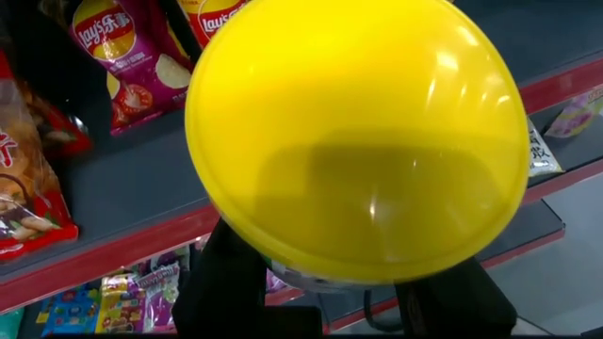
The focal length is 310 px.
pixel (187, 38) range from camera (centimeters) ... 46.2
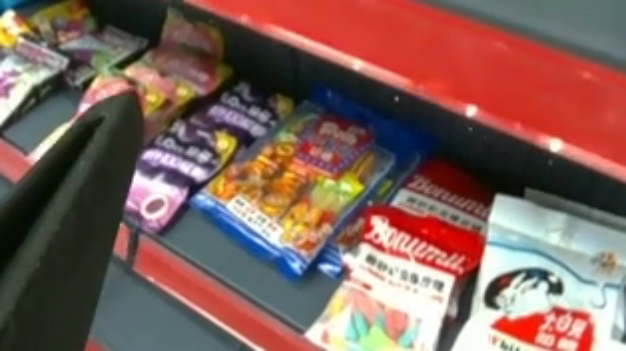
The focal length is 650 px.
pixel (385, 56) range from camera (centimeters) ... 30.3
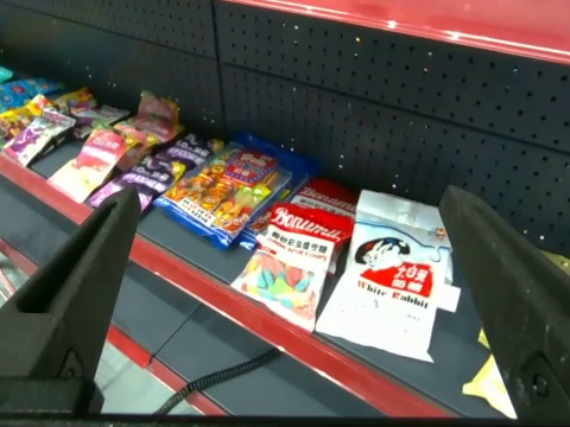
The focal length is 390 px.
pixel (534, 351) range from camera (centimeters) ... 8.6
